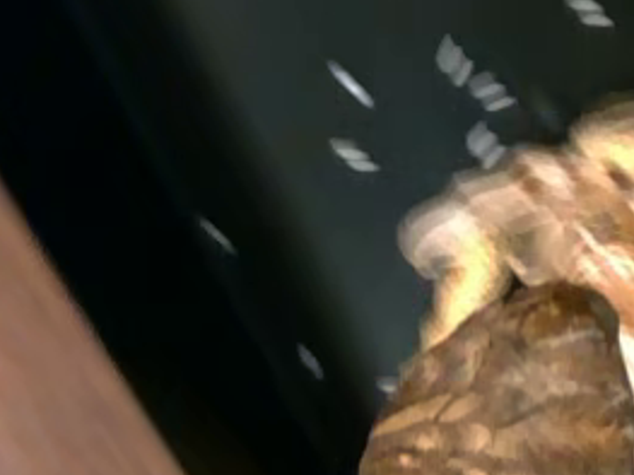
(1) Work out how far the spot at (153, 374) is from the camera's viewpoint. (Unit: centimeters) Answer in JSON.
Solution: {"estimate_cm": 16.3}
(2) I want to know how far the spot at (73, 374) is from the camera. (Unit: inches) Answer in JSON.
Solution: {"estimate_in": 8.3}
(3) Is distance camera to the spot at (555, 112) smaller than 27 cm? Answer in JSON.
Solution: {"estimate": true}
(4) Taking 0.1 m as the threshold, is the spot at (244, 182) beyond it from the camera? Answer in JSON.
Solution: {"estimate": true}
